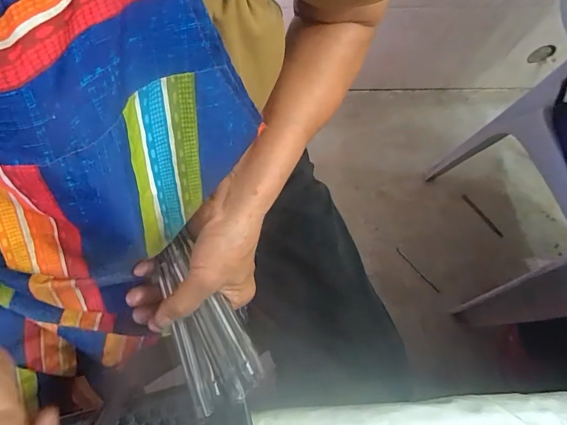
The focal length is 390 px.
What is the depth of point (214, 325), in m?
0.299
